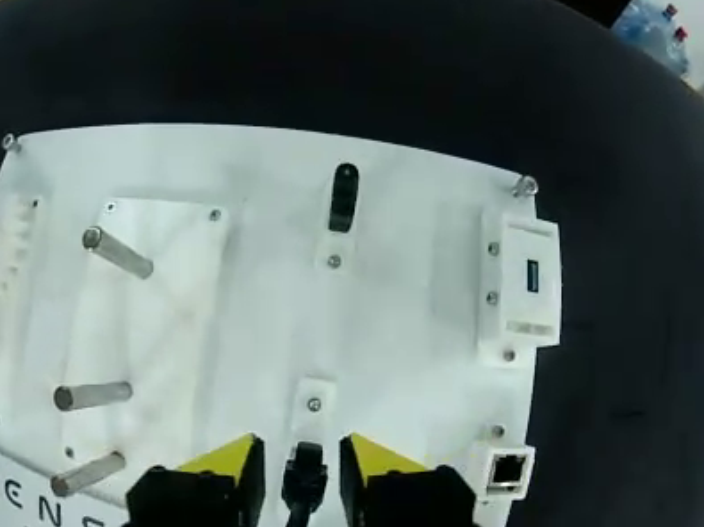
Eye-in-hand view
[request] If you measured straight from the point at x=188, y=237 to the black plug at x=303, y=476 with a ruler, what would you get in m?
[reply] 0.100
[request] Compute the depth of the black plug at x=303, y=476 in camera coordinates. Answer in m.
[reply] 0.094
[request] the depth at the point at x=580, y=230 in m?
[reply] 0.174
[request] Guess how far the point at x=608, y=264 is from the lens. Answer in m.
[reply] 0.171
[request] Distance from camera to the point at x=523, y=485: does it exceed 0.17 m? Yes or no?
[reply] no
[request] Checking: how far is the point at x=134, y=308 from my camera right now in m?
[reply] 0.131
